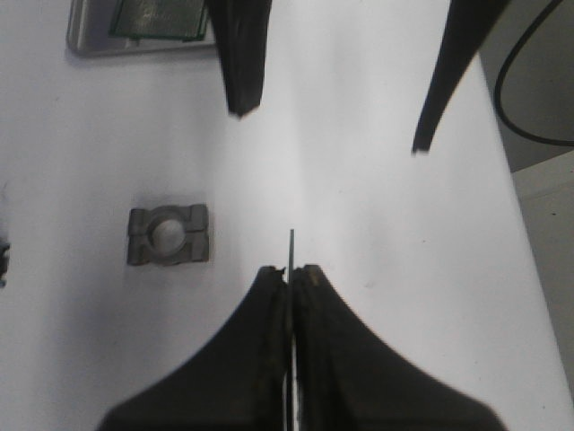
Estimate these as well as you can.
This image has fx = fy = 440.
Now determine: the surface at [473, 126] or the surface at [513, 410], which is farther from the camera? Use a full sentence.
Comparing the surface at [473, 126] with the surface at [513, 410], the object at greater depth is the surface at [473, 126].
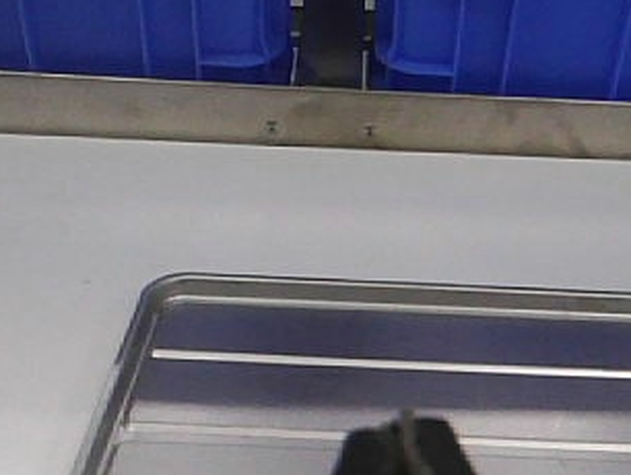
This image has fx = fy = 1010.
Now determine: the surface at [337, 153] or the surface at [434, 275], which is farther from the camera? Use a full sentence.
Comparing the surface at [337, 153] with the surface at [434, 275], the object at greater depth is the surface at [337, 153].
